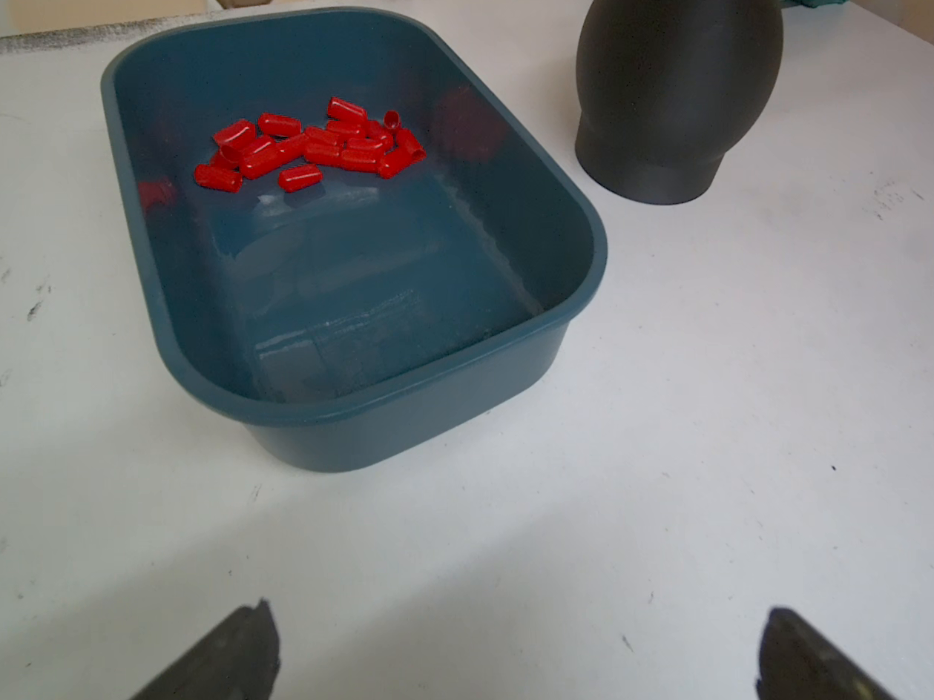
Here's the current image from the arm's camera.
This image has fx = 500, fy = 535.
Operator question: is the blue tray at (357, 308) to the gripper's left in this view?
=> yep
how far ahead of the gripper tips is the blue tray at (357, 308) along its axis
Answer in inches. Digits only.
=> 6.6
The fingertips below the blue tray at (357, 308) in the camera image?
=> yep
